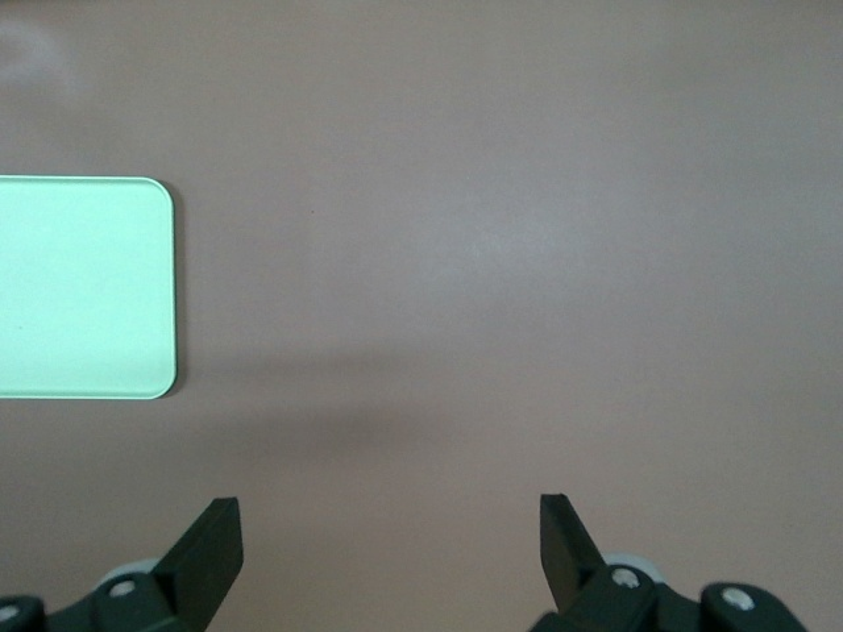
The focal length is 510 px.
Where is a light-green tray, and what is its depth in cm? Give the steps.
Location: (86, 242)
Opposite edges: (88, 178), (88, 398)
Span in the image = 398 − 178 = 220 px
Real span ≈ 26.5 cm
Depth = focal length × real span ÷ span in the image = 510 × 26.5 ÷ 220 = 61.4 cm
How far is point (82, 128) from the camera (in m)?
0.602
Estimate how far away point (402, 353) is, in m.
0.619
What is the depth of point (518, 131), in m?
0.604
